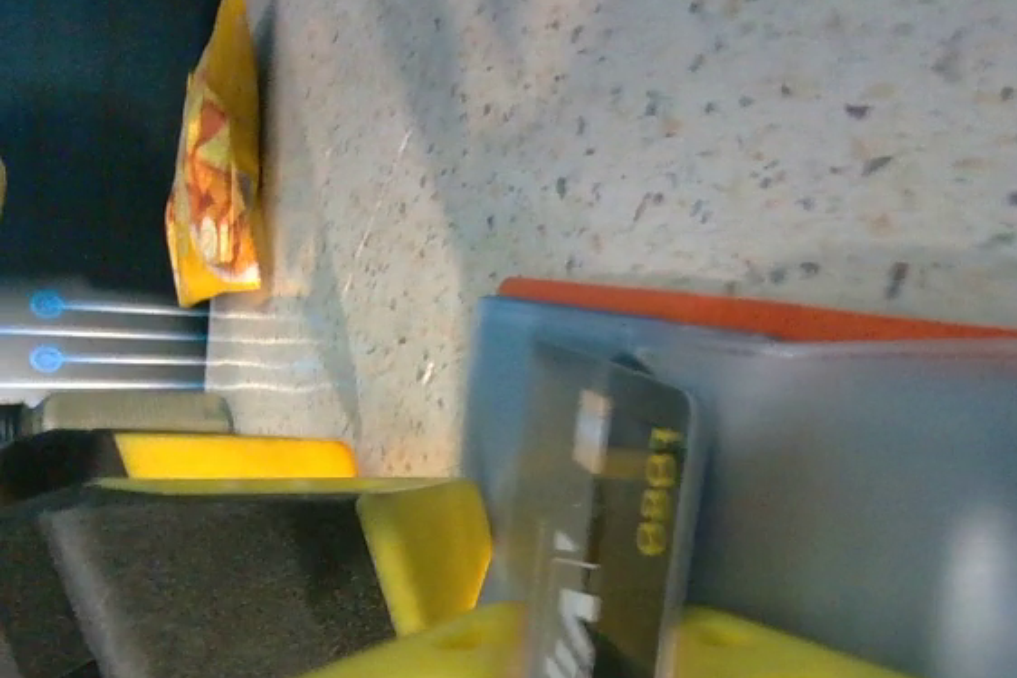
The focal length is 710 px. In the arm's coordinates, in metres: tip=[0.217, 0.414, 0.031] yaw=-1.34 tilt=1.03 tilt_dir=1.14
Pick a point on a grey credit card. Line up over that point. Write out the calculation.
Grey credit card: at (598, 550)
Going straight down, the gripper lands at: (599, 637)
Offset right in the picture: about -0.003 m
Offset up in the picture: about 0.011 m
Picture right, in the arm's axes = (cos(yaw), sin(yaw)) = (cos(-1.34), sin(-1.34)) = (0.229, -0.973)
Picture up, in the arm's axes = (-sin(yaw), cos(yaw)) = (0.973, 0.229)
Move = offset right * picture right + offset up * picture up = -0.003 * (0.229, -0.973) + 0.011 * (0.973, 0.229) = (0.010, 0.005) m
Target = tip + move = (0.217, 0.414) + (0.010, 0.005) = (0.227, 0.419) m
Length of the move = sqrt(0.010^2 + 0.005^2) = 0.011 m
Lined up before moving (within 0.02 m)? 0.011 < 0.02, so yes
